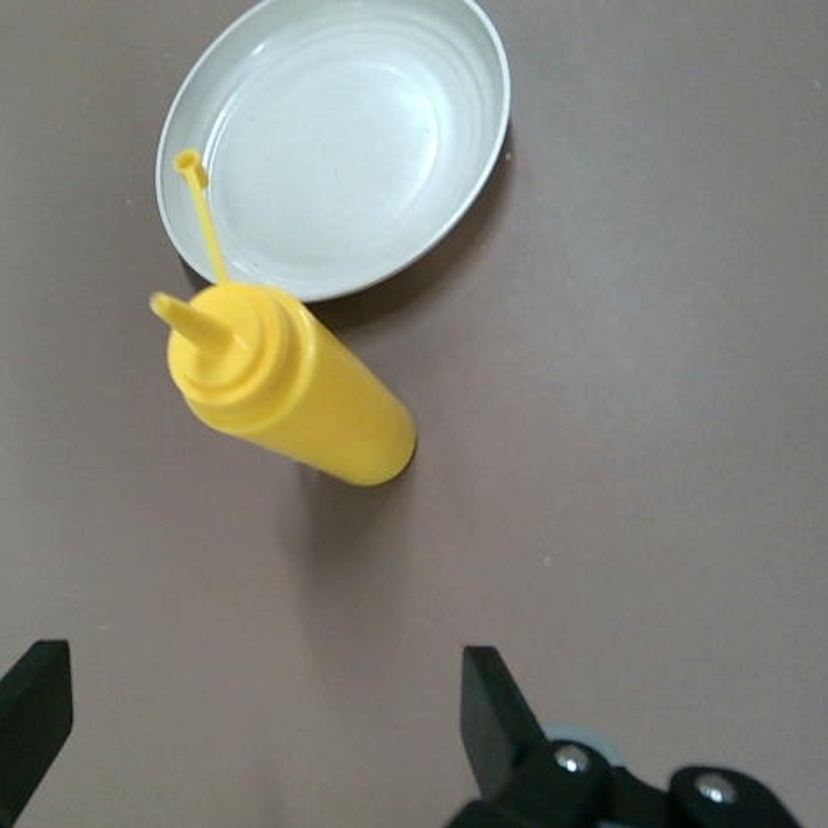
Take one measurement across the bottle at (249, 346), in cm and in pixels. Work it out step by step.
Real span ≈ 4.6 cm
Endpoints: (185, 400), (302, 303)
Apparent span = √((302 − 185)² + (400 − 303)²) = 152 px
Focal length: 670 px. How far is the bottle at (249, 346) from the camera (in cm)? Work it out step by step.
Distance = focal length × real span ÷ apparent span = 670 × 4.6 ÷ 152 = 20.3 cm
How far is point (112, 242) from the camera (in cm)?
42.0
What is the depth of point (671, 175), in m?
0.306
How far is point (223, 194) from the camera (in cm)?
38.6
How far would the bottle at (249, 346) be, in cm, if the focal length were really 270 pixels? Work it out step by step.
Distance = focal length × real span ÷ apparent span = 270 × 4.6 ÷ 152 = 8.2 cm
